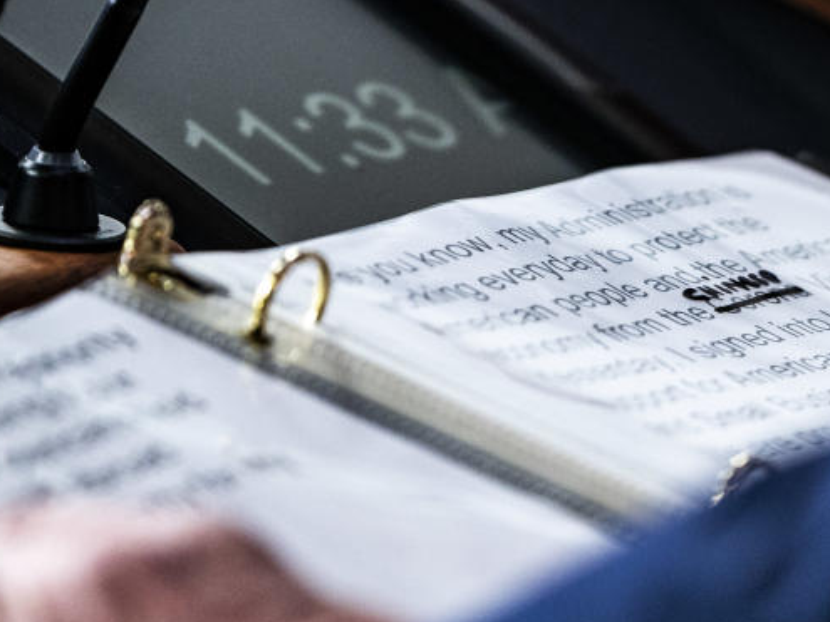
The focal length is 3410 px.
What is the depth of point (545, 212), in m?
1.04
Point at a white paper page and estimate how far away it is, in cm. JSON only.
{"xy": [631, 314], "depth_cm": 96.2}
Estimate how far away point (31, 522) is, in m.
0.73
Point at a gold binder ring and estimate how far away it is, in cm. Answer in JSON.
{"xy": [275, 282], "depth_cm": 88.1}
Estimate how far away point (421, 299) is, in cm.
93.6
